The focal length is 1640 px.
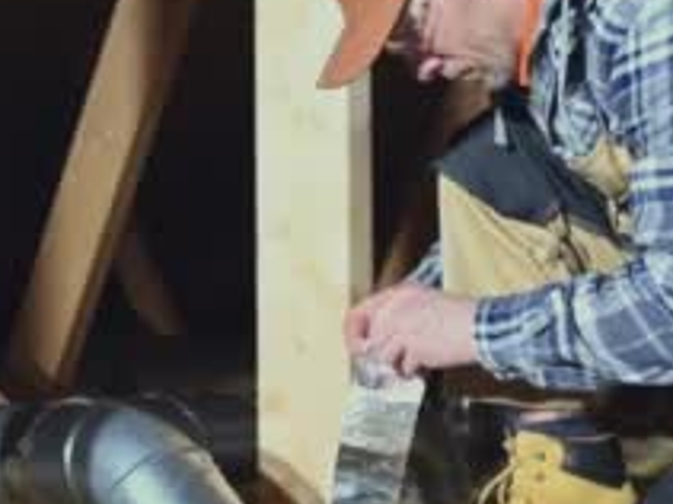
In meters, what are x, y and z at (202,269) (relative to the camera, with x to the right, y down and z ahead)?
(-0.37, 0.05, 4.45)

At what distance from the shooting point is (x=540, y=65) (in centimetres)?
175

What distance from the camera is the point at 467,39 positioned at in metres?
1.74

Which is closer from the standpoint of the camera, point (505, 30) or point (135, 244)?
point (505, 30)

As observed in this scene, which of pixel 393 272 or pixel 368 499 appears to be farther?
pixel 393 272

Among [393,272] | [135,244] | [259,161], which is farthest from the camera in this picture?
[135,244]

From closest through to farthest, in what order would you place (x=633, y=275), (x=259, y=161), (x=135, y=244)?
(x=633, y=275) → (x=259, y=161) → (x=135, y=244)

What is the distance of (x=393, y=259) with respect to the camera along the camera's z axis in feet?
11.3

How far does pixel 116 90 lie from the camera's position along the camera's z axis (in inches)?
87.8

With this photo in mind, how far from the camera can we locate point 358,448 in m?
1.84

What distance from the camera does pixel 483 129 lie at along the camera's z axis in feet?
6.83

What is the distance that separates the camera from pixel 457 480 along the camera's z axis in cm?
227

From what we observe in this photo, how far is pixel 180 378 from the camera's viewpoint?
139 inches

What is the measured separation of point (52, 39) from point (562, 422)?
183 cm

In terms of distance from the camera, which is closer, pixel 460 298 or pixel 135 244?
pixel 460 298

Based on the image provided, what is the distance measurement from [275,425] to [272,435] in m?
0.01

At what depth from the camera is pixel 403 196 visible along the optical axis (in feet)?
13.3

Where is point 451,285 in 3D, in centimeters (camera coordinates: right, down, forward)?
(14, 4, 202)

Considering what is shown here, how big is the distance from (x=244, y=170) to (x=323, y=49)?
2.26 meters

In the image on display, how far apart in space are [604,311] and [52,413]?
2.10 ft

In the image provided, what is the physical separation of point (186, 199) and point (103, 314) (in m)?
0.40

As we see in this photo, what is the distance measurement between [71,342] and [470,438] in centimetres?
61

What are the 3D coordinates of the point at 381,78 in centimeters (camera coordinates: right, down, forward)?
(10, -40, 380)
